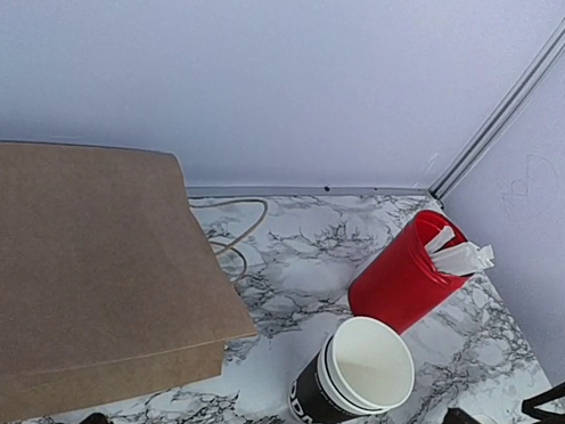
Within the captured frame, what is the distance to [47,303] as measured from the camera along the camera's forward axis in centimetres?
24.2

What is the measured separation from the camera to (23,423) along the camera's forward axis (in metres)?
0.257

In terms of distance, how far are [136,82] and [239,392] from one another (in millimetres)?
359

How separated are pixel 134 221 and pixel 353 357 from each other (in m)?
0.244

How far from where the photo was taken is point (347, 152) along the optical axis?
657mm

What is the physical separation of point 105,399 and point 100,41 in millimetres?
354

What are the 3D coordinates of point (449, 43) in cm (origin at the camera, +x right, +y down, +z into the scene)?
(26.4, -26.9, 53.5)

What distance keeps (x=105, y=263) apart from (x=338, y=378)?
0.704ft

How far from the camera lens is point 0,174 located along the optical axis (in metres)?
0.303

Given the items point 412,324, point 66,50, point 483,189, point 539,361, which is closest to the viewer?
point 66,50

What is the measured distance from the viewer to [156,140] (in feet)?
1.558

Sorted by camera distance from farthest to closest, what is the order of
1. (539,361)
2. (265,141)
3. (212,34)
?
(539,361) > (265,141) > (212,34)

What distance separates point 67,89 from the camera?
365 millimetres

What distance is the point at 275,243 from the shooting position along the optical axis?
54.1cm

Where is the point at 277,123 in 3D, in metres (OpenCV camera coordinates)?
(-0.007, -0.126, 0.542)

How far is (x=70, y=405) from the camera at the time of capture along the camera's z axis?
0.910 feet

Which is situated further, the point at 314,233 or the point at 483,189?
the point at 483,189

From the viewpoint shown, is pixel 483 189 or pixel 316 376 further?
pixel 483 189

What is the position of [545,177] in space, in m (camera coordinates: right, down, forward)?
(0.545, -0.080, 0.672)

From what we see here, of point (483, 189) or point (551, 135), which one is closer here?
point (551, 135)

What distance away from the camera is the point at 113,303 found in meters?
0.266

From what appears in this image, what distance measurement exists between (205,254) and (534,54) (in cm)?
74.6

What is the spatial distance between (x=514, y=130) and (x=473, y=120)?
10.3 cm
